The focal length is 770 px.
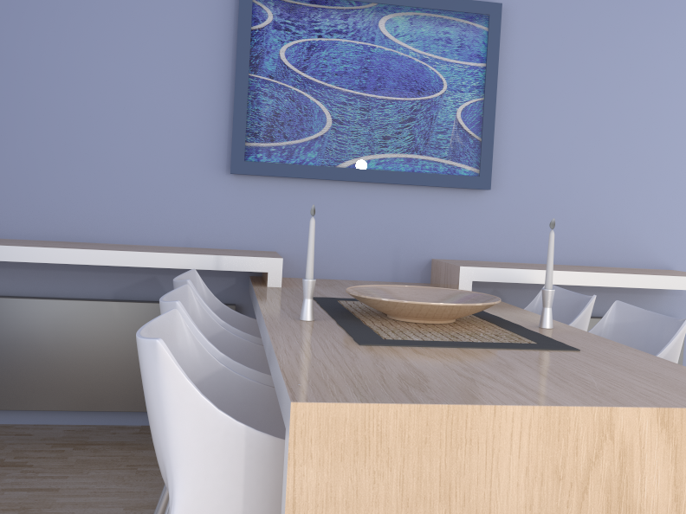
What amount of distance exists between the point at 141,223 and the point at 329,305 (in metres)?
1.28

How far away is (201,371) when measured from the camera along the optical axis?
6.23ft

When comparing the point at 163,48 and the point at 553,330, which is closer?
the point at 553,330

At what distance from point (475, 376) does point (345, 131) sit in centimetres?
216

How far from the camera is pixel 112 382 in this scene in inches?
138

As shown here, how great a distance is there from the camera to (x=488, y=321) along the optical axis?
8.13 feet

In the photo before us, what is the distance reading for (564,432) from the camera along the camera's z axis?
1.41 meters

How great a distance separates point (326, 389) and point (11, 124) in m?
2.61

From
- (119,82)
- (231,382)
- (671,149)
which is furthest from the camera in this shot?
(671,149)

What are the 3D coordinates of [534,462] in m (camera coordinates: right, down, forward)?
(0.35, 0.37, 1.41)

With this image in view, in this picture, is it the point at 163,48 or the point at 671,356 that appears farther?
the point at 163,48

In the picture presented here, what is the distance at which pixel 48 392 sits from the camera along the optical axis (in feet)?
11.4

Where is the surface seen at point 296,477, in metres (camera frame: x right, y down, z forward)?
(-0.08, 0.38, 1.34)

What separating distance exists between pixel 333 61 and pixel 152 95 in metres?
0.85

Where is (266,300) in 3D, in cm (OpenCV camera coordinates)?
(-27, 15, 273)

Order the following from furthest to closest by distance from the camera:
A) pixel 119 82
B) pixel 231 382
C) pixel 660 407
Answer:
pixel 119 82, pixel 231 382, pixel 660 407

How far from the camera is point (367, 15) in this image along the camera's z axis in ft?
11.7

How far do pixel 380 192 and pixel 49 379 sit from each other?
5.70ft

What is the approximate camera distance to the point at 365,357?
1.77 meters

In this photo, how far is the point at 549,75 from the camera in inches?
149

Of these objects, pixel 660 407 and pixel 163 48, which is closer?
pixel 660 407

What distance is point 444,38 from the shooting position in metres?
3.63

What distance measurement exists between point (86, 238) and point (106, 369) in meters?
0.60
